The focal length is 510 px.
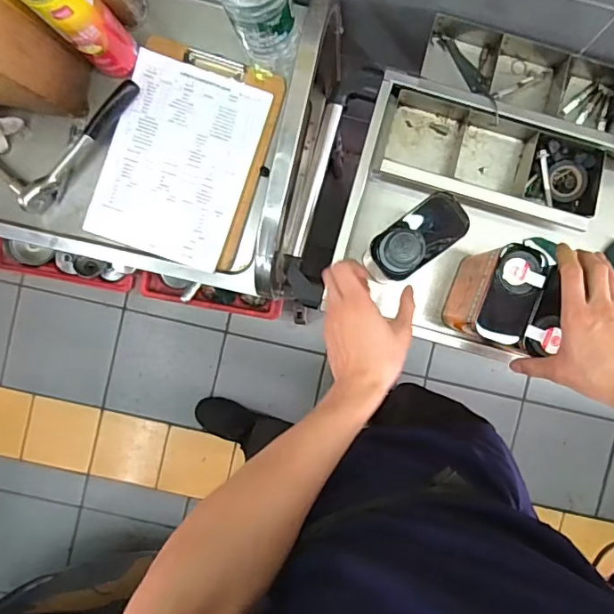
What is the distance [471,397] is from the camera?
1538 millimetres

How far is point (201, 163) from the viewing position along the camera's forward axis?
81.4 centimetres

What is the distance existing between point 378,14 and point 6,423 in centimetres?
151.9

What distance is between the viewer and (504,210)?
69.8 centimetres

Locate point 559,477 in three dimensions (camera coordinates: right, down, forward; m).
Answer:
(0.789, 0.531, 1.502)

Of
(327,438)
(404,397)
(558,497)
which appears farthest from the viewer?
(558,497)

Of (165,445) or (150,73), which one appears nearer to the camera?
(150,73)

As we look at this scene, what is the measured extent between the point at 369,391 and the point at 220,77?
0.560 meters

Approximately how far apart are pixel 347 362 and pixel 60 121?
25.17 inches

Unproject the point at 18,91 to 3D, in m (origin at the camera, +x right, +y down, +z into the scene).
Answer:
(-0.371, -0.280, 0.717)

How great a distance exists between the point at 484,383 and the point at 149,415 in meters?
1.030

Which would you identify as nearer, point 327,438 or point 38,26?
point 327,438

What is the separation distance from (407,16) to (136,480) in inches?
56.67

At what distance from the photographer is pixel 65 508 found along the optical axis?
1.604 metres

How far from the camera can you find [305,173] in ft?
2.435

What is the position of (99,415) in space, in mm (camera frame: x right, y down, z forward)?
(-618, 331, 1610)

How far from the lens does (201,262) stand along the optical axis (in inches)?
32.01

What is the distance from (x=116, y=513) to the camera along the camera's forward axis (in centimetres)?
159.6

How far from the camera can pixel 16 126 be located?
2.767 feet

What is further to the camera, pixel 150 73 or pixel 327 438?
pixel 150 73

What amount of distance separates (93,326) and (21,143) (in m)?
0.839

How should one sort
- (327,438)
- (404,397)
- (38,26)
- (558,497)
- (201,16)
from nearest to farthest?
(327,438)
(38,26)
(201,16)
(404,397)
(558,497)

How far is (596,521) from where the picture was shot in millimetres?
1505
